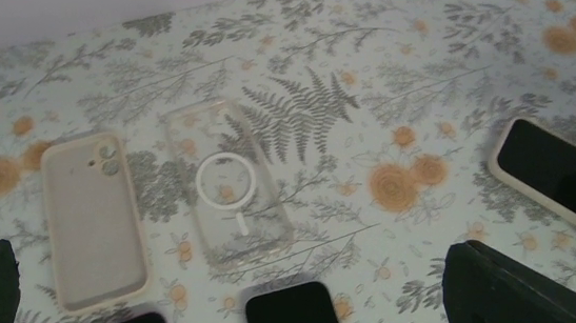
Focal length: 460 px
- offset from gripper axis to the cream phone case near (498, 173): 25 centimetres to the right and 17 centimetres down
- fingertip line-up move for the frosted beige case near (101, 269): 11 centimetres to the left and 22 centimetres down
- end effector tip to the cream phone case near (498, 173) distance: 41 centimetres
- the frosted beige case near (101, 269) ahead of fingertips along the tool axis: 21 centimetres
